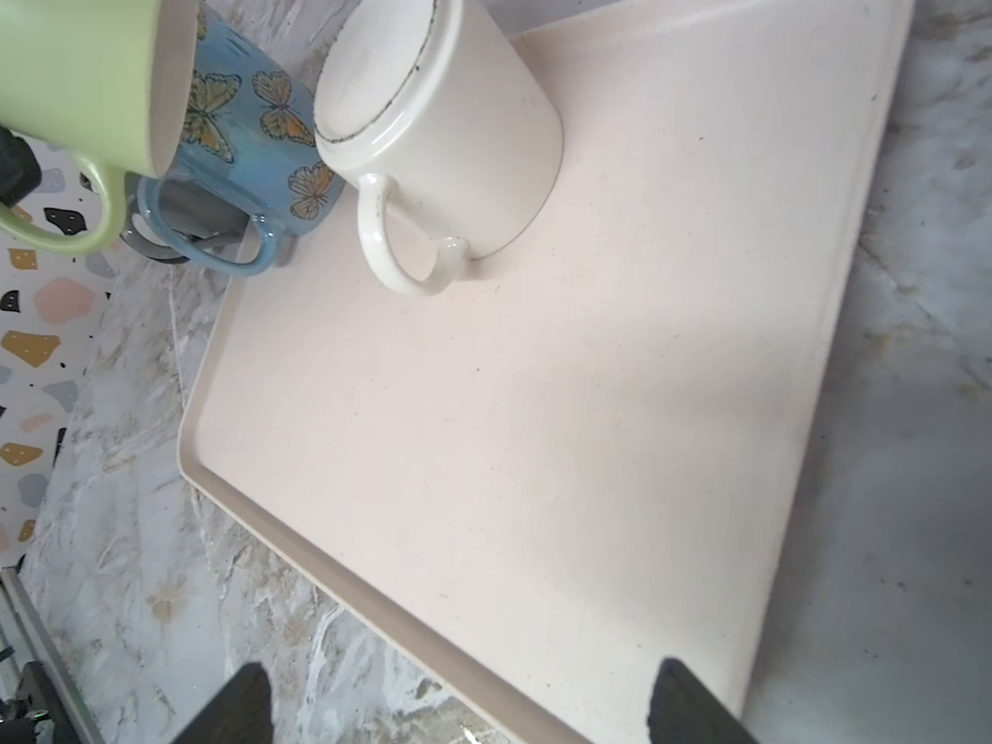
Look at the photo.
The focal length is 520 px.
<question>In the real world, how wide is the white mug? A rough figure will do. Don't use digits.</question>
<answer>Eight centimetres.</answer>
